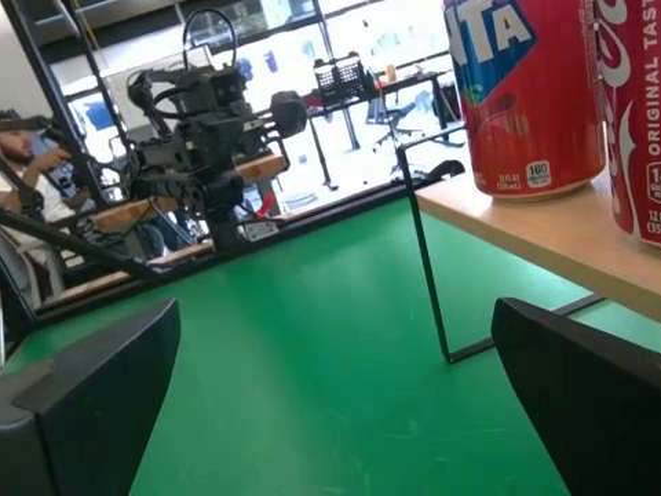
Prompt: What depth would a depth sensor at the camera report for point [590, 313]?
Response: 15.4 in.

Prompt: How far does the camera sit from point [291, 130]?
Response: 23.3 in.

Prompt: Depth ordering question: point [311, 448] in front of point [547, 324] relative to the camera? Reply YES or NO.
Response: NO.

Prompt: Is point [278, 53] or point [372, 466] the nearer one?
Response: Point [372, 466].

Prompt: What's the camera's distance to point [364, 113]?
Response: 141.8 in.

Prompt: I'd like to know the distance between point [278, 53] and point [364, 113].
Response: 32.5 in.

